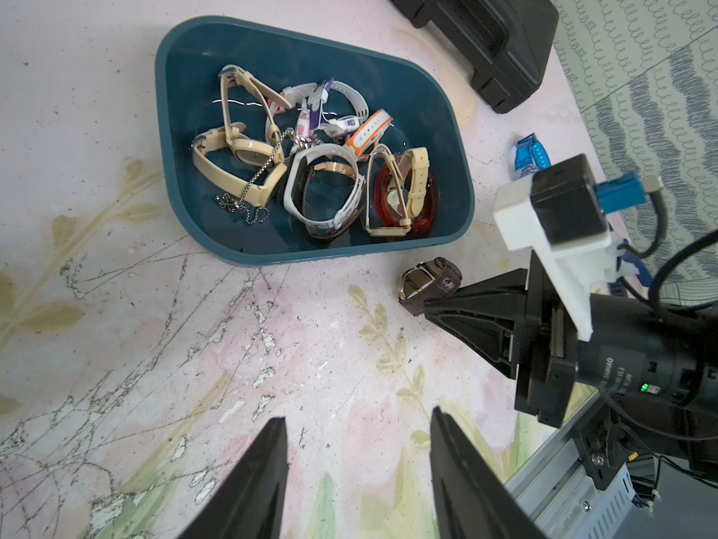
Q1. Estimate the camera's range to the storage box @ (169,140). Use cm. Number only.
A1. 17

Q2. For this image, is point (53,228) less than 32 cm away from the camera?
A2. Yes.

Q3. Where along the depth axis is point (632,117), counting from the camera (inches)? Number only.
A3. 21

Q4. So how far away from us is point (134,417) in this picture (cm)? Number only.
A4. 19

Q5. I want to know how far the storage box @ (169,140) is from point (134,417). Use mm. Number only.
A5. 163

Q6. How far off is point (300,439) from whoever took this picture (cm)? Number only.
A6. 24

